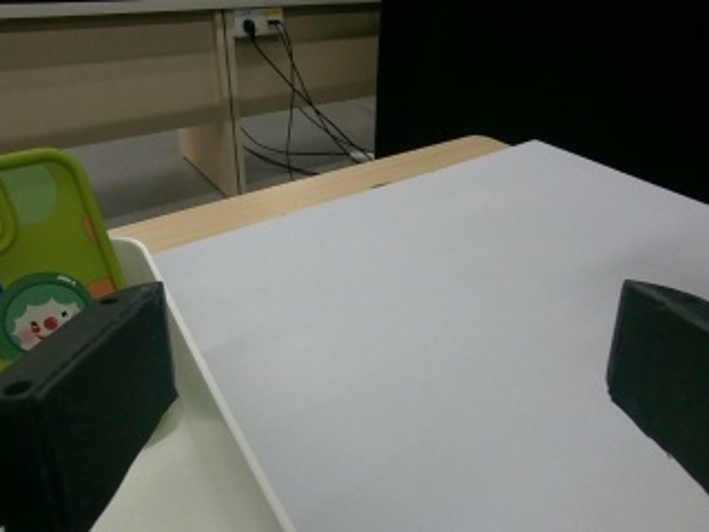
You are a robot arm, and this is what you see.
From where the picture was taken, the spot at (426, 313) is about 0.352 meters away.
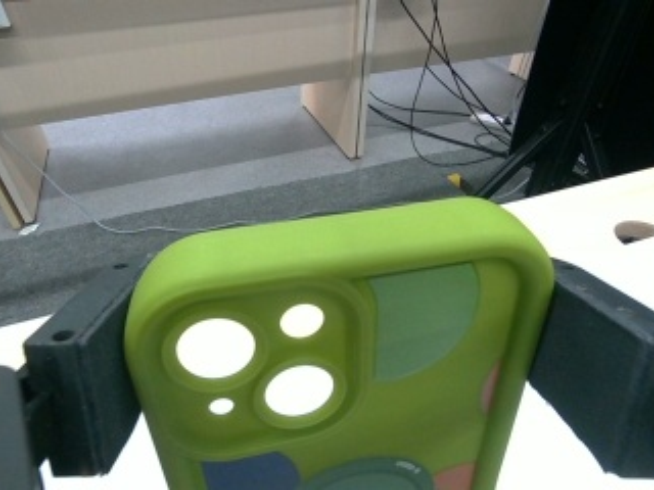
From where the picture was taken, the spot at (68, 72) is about 1.196 meters away.
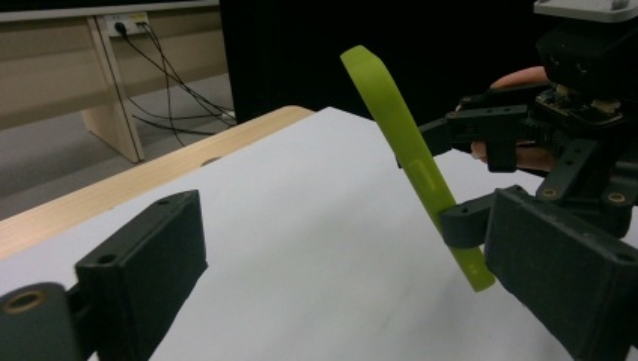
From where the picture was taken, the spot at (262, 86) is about 1.444 meters away.
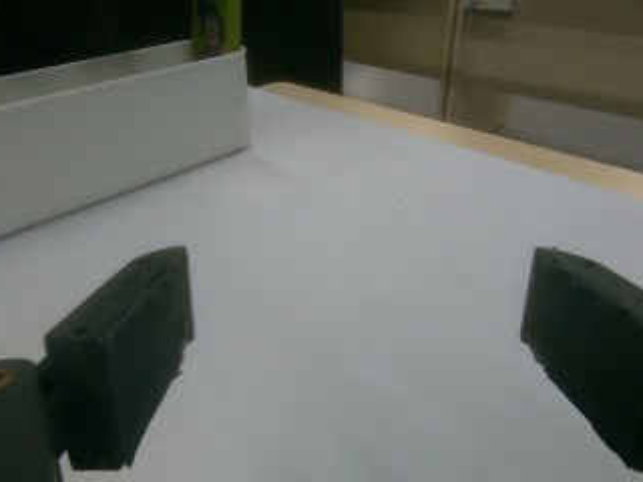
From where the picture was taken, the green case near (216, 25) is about 0.417 meters away.
